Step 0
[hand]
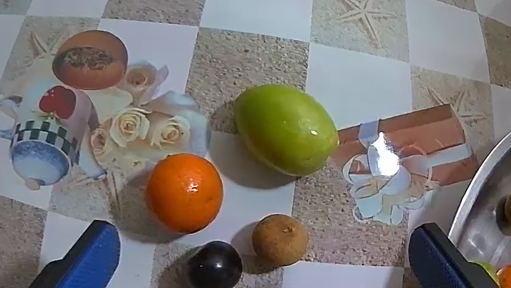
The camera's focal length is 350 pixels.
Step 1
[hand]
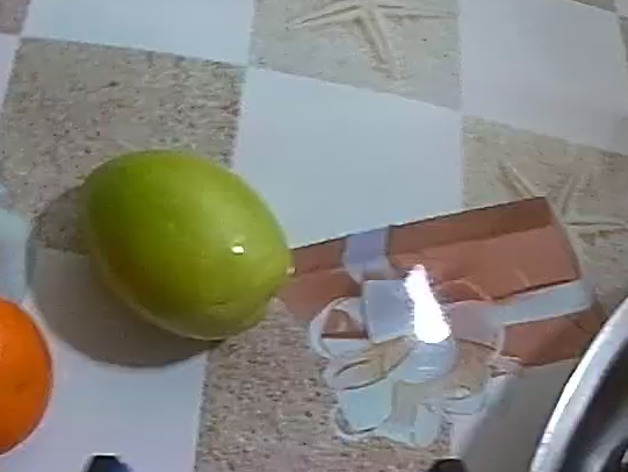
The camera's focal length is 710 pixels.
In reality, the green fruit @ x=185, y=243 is 51 millimetres wide.
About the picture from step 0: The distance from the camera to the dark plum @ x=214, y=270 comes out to 141 millimetres.
